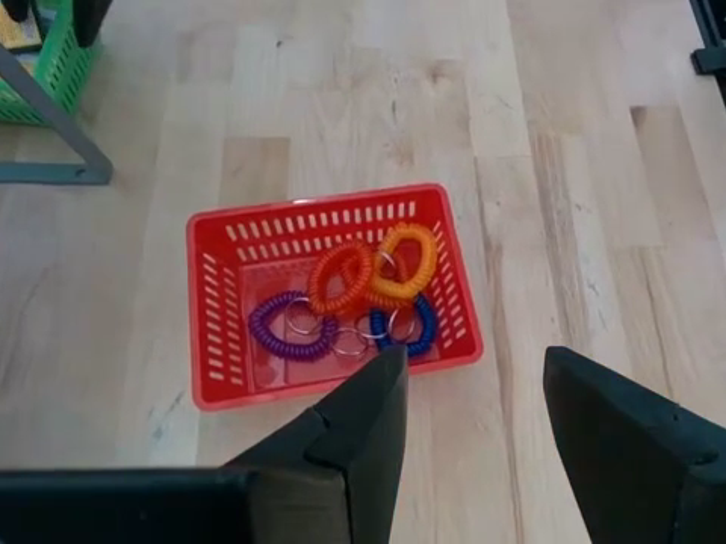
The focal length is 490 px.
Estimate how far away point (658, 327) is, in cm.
34.9
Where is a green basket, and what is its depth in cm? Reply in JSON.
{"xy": [64, 62], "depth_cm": 32.9}
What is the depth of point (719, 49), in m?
0.447
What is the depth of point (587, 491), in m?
0.084
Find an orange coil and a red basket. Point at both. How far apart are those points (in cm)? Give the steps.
Orange coil: at (354, 250), depth: about 32.2 cm
Red basket: at (256, 244), depth: about 31.2 cm
Gap in the image plane: about 6.1 cm
Depth gap = 32.2 - 31.2 = 1.0 cm
Total distance = sqrt(gap in the image plane^2 + depth gap^2) = sqrt(6.1^2 + 1.0^2) = 6.2 cm
